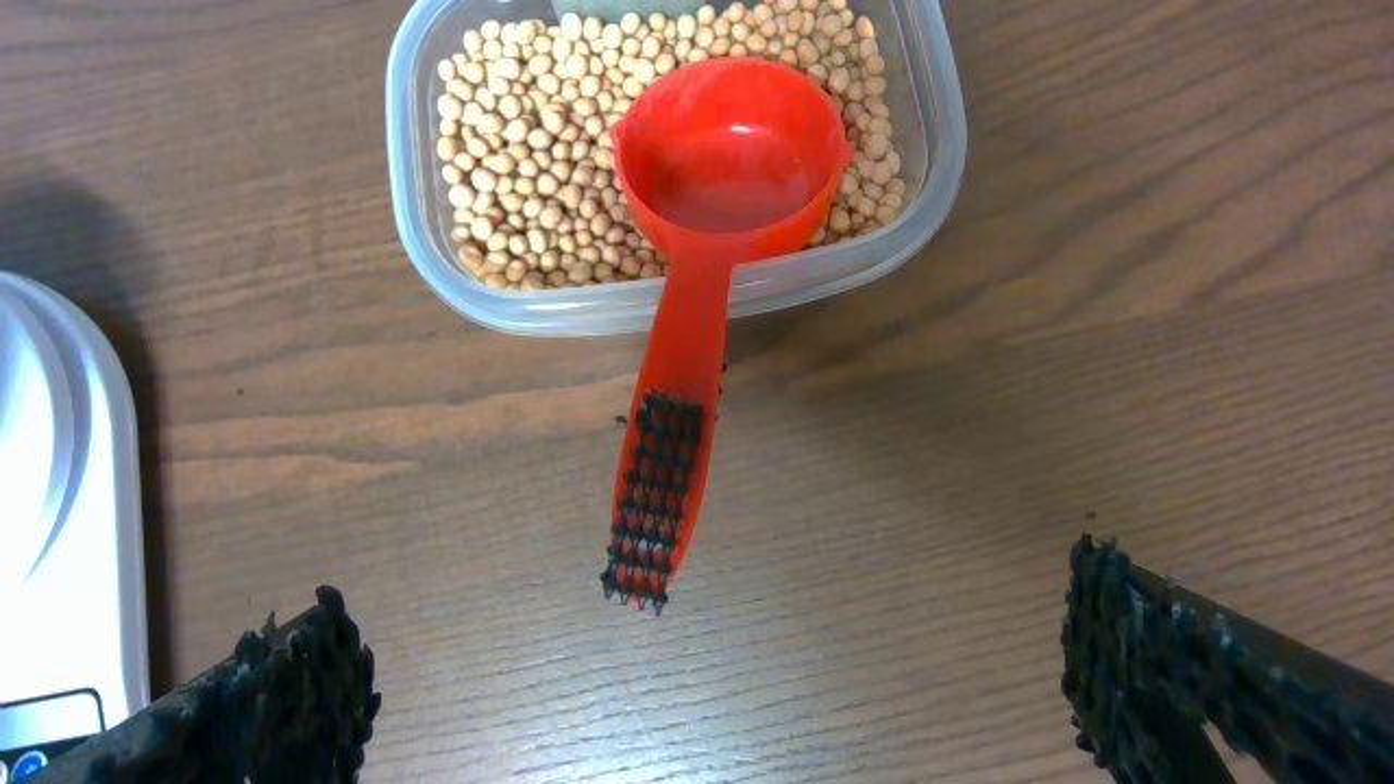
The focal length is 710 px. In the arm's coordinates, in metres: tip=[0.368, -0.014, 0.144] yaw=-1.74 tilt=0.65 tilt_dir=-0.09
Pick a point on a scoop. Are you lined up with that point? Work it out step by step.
Scoop: at (732, 151)
Going straight down, the gripper lands at: (717, 587)
Offset right in the picture ≈ 0.006 m
Offset up in the picture ≈ 0.133 m
Picture right, in the arm's axes = (cos(yaw), sin(yaw)) = (cos(-1.74), sin(-1.74)) = (-0.168, -0.986)
Picture up, in the arm's axes = (-sin(yaw), cos(yaw)) = (0.986, -0.168)
Move = offset right × picture right + offset up × picture up = 0.006 × (-0.168, -0.986) + 0.133 × (0.986, -0.168) = (0.130, -0.028) m
Goal = tip + move = (0.368, -0.014) + (0.130, -0.028) = (0.498, -0.042) m
Length of the move = √(0.130² + (-0.028)²) = 0.133 m
Lined up (within 0.02 m)? 0.133 ≥ 0.02, so no
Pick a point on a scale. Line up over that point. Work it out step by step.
Scale: at (75, 660)
Going straight down, the gripper lands at: (717, 587)
Offset right in the picture ≈ -0.215 m
Offset up in the picture ≈ -0.027 m
Picture right, in the arm's axes = (cos(yaw), sin(yaw)) = (cos(-1.74), sin(-1.74)) = (-0.168, -0.986)
Picture up, in the arm's axes = (-sin(yaw), cos(yaw)) = (0.986, -0.168)
Move = offset right × picture right + offset up × picture up = -0.215 × (-0.168, -0.986) + (-0.027) × (0.986, -0.168) = (0.009, 0.217) m
Goal = tip + move = (0.368, -0.014) + (0.009, 0.217) = (0.377, 0.203) m
Length of the move = √(0.009² + 0.217²) = 0.217 m
Lined up before the move (within 0.02 m)? 0.217 ≥ 0.02, so no
